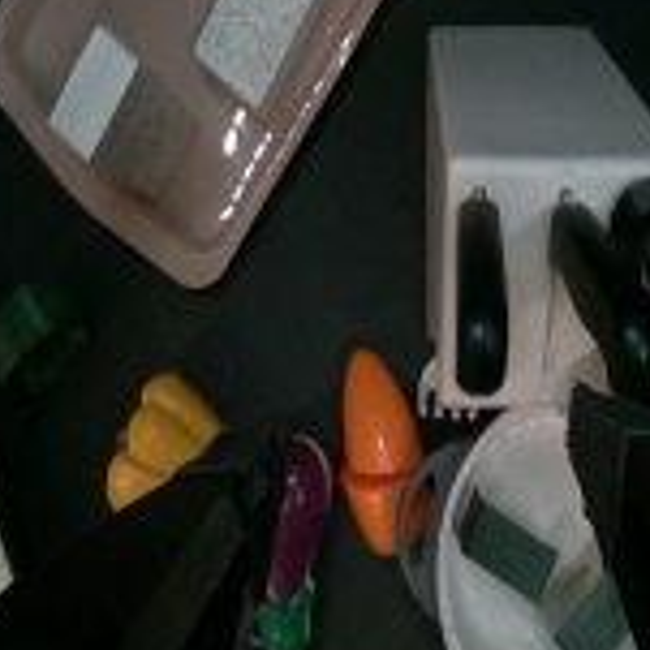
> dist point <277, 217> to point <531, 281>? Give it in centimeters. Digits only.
16.5
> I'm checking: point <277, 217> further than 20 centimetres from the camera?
Yep
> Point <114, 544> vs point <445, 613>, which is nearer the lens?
point <114, 544>
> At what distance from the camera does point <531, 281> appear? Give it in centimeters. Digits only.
20.6
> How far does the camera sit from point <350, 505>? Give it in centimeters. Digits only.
33.1
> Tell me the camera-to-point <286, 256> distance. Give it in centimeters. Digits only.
34.1
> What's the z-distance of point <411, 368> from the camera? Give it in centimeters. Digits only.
33.1
